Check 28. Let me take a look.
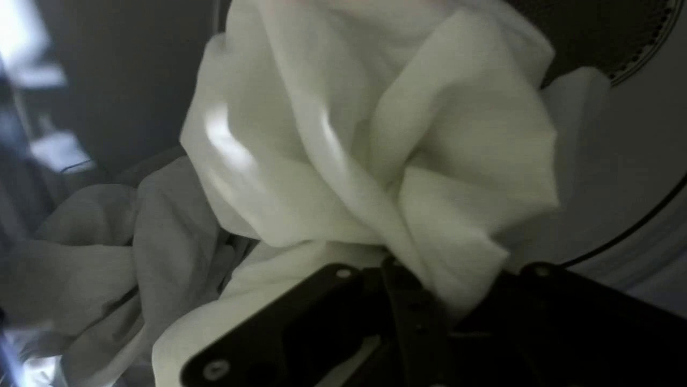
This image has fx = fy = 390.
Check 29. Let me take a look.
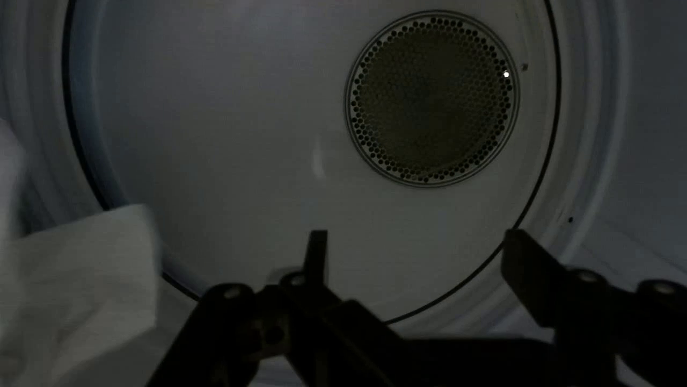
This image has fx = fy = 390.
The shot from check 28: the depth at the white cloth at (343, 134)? Roughly 12.8 cm
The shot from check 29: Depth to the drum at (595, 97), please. Roughly 41.1 cm
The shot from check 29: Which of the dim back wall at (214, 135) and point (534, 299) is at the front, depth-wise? Point (534, 299)
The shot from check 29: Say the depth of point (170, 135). Roughly 45.5 cm
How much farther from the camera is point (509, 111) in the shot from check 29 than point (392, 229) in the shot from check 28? 33.5 cm
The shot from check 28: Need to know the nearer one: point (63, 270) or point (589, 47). Point (63, 270)
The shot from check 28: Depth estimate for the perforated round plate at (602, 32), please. Roughly 44.3 cm
